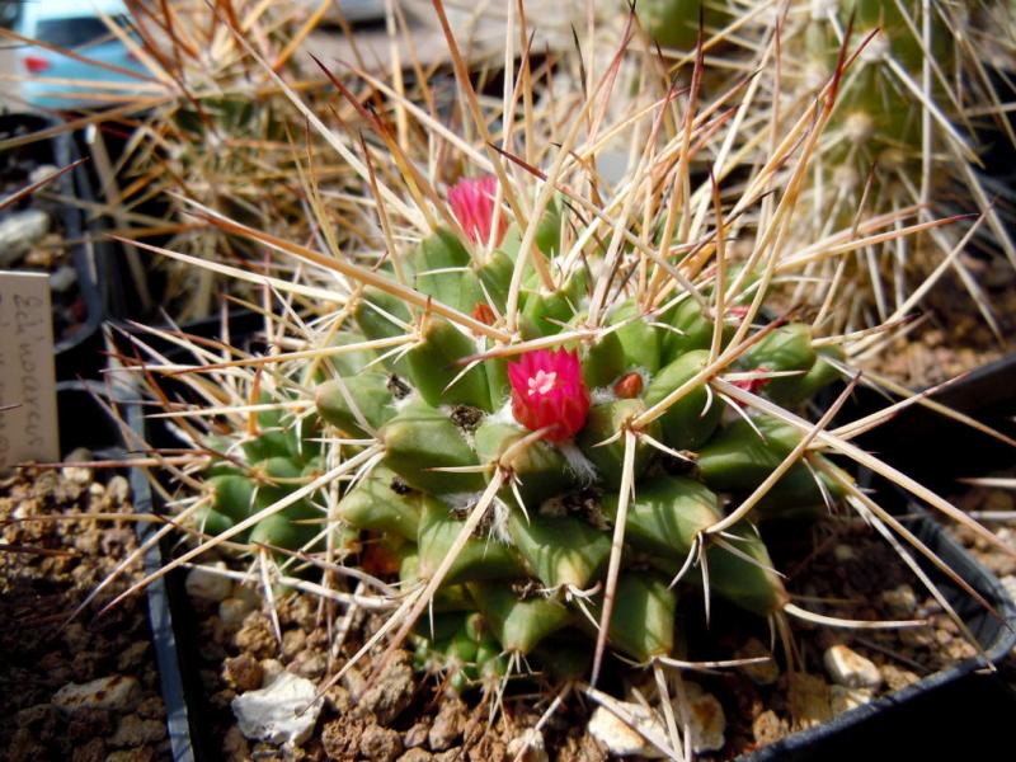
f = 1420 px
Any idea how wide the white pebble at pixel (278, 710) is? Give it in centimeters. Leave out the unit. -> 1.5
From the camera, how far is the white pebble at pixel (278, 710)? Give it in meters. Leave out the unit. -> 0.247
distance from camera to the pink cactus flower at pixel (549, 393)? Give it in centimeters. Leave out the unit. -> 21.6
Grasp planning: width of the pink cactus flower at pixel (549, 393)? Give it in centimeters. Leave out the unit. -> 1.4
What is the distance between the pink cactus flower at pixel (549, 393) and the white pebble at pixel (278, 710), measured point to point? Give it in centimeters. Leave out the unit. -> 7.9
